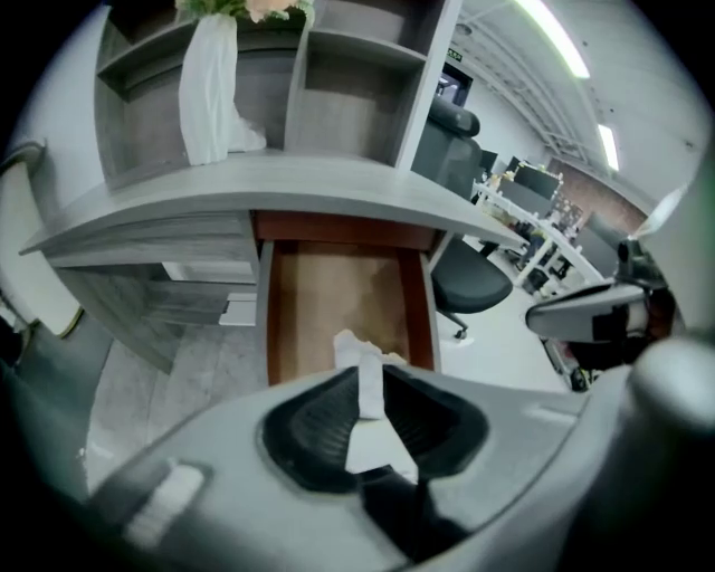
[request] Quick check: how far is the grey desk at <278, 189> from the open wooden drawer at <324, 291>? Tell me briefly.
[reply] Approximately 14.1 centimeters.
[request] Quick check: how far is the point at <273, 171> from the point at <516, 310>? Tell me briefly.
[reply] Approximately 195.0 centimeters.
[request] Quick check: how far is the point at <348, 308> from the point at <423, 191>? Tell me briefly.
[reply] Approximately 16.6 centimeters.
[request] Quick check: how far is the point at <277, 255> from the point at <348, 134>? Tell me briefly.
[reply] Approximately 41.4 centimeters.
